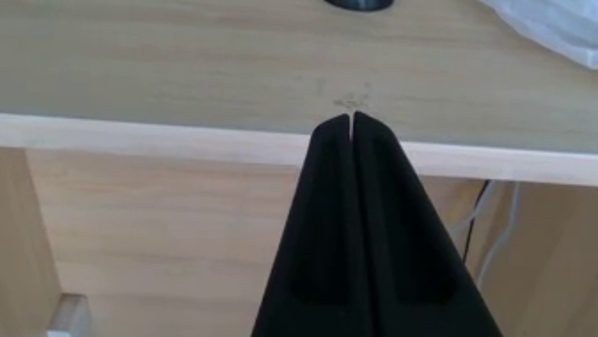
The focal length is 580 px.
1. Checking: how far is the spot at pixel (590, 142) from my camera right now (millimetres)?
291 mm or so.
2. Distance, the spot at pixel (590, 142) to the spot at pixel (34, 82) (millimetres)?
289 mm
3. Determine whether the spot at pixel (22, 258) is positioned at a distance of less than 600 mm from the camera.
No.
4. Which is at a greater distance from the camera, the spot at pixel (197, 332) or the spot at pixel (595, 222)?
It would be the spot at pixel (197, 332).
